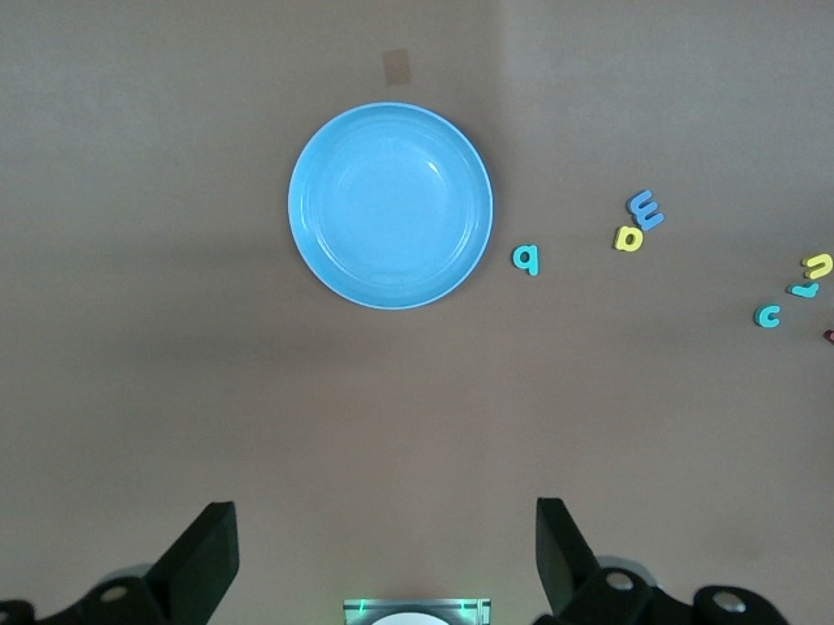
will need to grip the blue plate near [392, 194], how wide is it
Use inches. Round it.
8 inches
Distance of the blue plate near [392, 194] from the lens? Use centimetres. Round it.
50 centimetres
